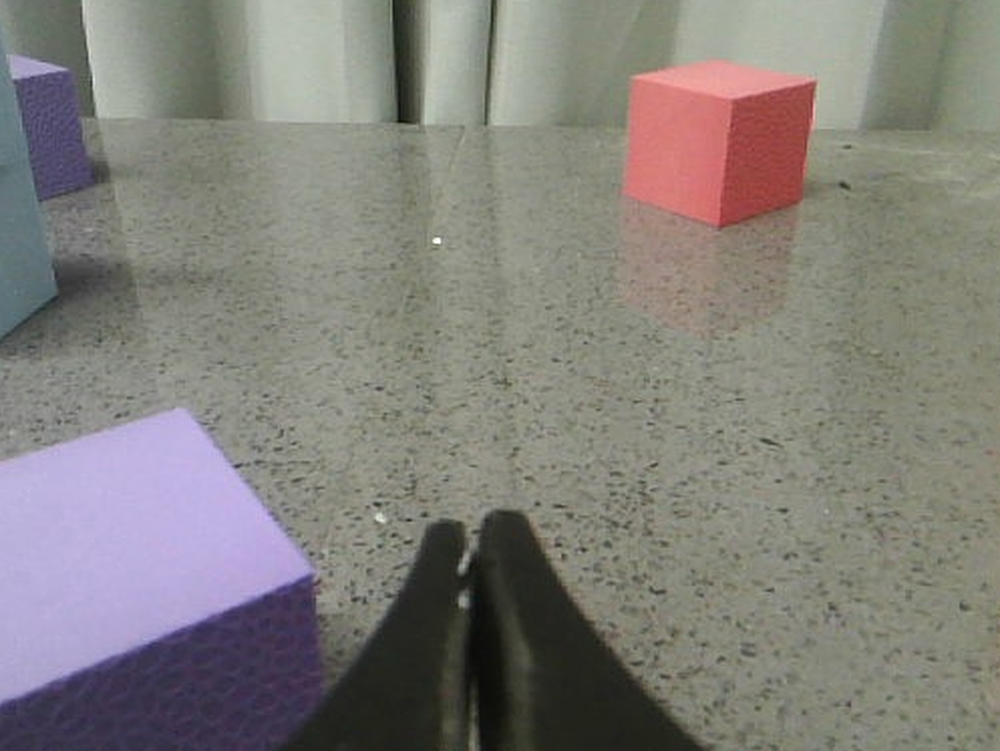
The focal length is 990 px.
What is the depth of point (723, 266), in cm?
41.4
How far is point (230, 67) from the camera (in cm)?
64.1
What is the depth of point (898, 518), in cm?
25.9
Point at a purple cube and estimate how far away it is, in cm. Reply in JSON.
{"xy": [45, 87], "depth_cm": 48.0}
